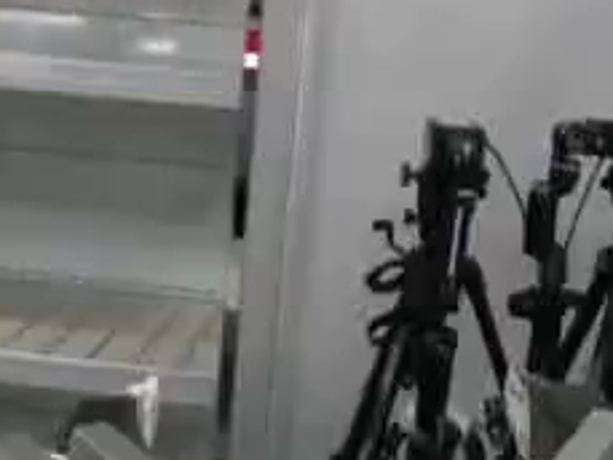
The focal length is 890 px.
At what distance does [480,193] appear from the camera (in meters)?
1.057

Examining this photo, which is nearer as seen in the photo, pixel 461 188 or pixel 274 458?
pixel 461 188

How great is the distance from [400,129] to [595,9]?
40.0 cm

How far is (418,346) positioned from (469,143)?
252mm

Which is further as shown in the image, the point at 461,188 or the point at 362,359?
the point at 362,359

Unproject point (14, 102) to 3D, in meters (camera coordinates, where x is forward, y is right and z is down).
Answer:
(1.441, -0.473, -0.206)

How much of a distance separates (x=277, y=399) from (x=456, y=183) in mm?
620

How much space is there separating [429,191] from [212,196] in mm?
415

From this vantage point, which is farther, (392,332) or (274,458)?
(274,458)

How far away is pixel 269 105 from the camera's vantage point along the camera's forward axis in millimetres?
1417

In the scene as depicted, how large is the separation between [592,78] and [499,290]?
1.338 feet

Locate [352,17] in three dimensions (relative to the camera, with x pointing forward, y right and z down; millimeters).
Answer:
(1538, 79, -370)

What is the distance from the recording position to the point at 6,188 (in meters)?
1.462

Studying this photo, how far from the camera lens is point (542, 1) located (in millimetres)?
1535

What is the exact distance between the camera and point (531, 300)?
3.762ft

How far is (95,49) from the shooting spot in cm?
144.2

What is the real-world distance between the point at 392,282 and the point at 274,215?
0.216m

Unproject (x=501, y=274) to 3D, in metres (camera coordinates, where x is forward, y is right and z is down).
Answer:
(1.559, 0.344, 0.077)

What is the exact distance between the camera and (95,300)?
137.8 cm

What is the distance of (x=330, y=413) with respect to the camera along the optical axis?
157.1 cm

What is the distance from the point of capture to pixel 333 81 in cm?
154.8
